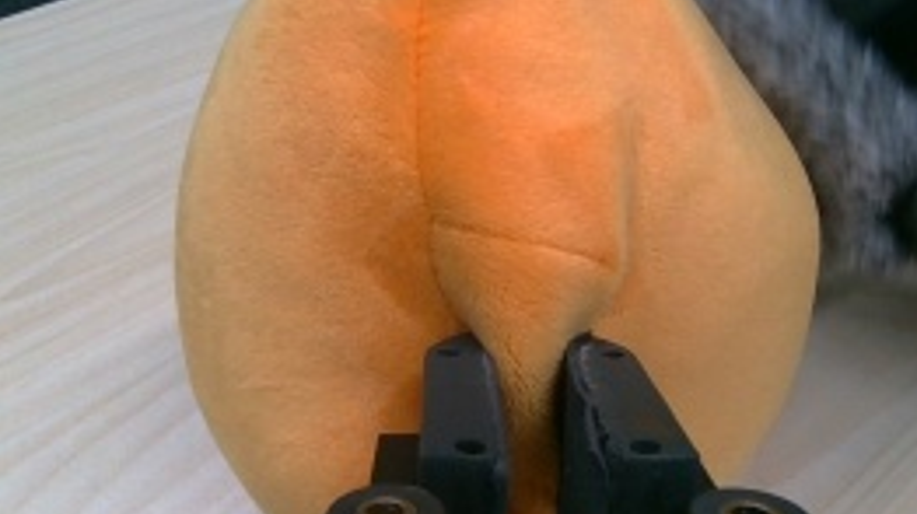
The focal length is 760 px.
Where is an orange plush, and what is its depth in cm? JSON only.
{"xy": [491, 162], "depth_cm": 9.6}
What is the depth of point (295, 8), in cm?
9.4
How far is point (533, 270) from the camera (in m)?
0.091
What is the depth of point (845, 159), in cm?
16.2
